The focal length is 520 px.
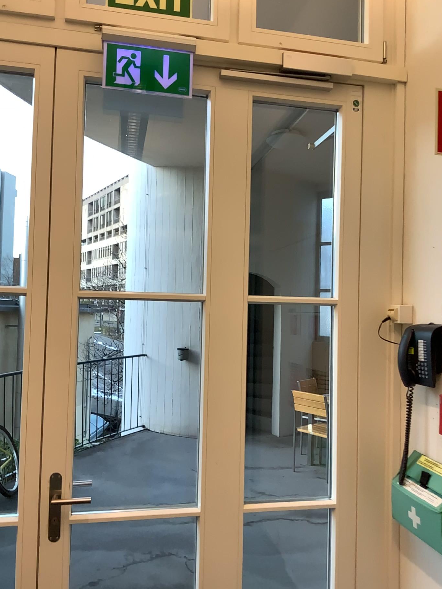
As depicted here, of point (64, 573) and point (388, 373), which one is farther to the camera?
point (388, 373)

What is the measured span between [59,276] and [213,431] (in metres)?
0.78

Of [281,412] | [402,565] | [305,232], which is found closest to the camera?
[402,565]

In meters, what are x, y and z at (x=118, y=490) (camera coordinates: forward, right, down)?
(3.95, -0.78, 1.49)

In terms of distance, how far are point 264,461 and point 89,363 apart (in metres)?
1.50

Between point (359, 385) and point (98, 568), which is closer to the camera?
point (359, 385)

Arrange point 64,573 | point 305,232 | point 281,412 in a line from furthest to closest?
1. point 281,412
2. point 305,232
3. point 64,573

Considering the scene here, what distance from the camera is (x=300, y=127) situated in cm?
333

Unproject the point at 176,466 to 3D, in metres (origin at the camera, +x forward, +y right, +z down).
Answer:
(4.30, -0.37, 1.42)

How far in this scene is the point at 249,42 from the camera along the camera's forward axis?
193cm

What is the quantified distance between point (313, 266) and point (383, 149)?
3.81 feet

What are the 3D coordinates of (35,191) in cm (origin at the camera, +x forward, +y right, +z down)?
(180, -64, -36)

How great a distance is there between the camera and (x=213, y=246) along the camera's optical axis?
6.44 feet

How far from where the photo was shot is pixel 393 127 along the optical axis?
2.06m

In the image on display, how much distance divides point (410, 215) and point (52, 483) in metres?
1.62

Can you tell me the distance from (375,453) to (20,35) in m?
2.00

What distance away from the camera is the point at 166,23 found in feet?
6.15

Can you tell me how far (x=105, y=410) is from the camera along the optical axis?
12.6 ft

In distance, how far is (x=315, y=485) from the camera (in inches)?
121

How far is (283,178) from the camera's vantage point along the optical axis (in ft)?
12.4

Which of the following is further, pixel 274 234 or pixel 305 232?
pixel 274 234

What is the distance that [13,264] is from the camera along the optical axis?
4.41 metres

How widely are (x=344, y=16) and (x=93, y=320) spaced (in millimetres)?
2564
